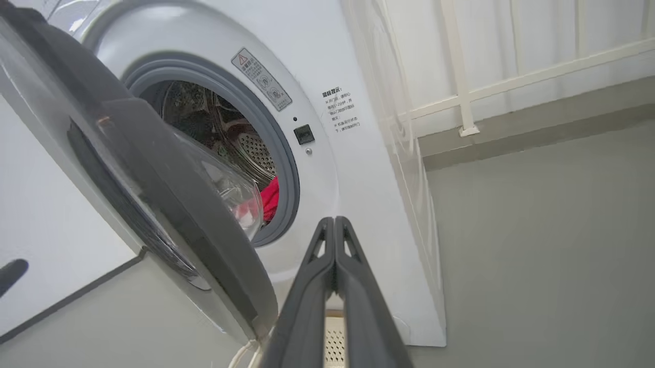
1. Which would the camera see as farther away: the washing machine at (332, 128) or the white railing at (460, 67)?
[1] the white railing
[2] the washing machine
1
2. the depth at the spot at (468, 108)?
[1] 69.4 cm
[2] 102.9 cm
2
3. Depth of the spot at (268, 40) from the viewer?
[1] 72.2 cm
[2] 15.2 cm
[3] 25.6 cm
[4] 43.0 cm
3
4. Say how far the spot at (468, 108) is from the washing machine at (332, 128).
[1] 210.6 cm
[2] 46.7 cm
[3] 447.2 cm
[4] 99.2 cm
4
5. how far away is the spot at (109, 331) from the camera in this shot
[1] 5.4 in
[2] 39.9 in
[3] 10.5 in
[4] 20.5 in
2
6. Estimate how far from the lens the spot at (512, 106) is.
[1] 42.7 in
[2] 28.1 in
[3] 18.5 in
1
